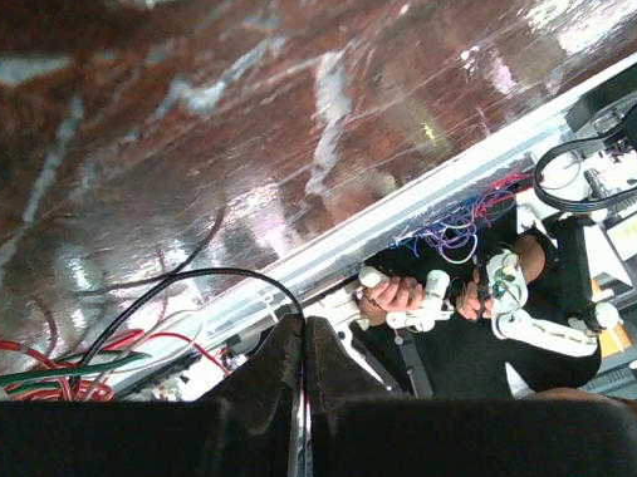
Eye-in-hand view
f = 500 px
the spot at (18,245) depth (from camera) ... 63 mm
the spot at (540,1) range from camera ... 79 mm
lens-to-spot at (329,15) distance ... 50 mm
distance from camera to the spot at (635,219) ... 2989 mm
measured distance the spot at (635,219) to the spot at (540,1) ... 3461 mm
